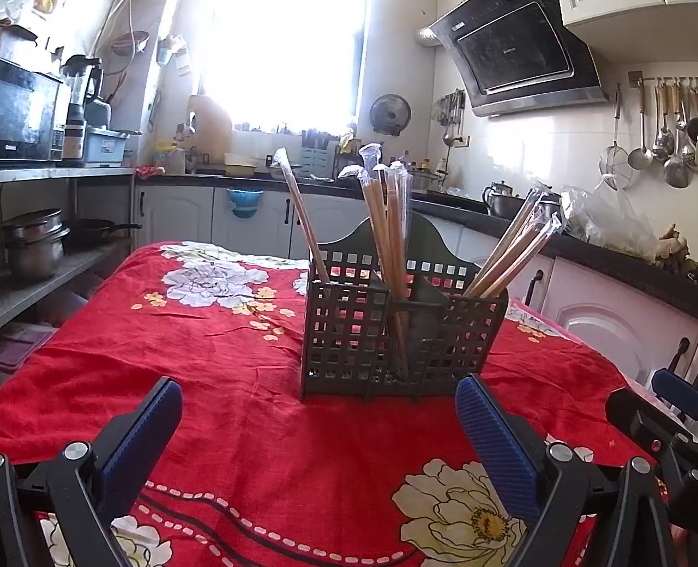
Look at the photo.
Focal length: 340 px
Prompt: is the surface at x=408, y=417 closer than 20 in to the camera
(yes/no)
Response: yes

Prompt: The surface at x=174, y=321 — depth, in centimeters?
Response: 35.4 cm

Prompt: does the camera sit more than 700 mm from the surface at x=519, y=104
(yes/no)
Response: yes

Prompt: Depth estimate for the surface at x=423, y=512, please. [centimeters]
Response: 16.9 cm

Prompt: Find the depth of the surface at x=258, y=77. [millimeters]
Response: 1945 mm

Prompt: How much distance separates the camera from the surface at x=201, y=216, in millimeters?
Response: 1535 mm

